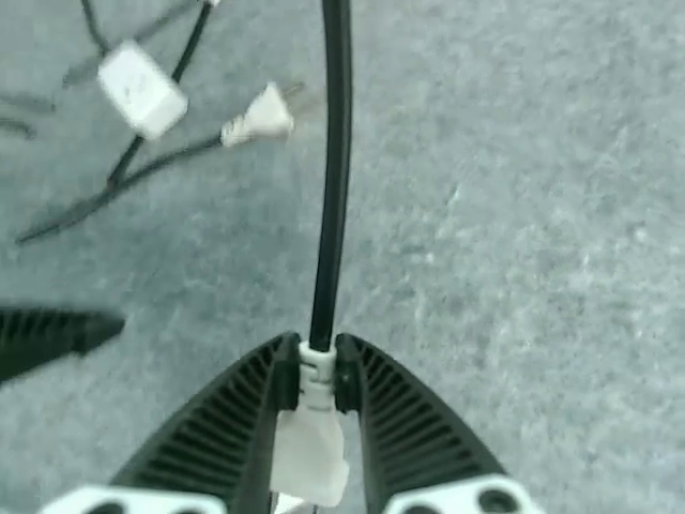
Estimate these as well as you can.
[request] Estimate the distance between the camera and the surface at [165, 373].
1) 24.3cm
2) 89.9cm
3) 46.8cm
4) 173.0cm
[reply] 1
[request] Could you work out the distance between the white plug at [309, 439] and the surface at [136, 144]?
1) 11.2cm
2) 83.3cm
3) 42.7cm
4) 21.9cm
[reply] 4
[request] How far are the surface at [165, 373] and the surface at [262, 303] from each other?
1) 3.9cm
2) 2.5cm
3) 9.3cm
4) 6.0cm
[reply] 4
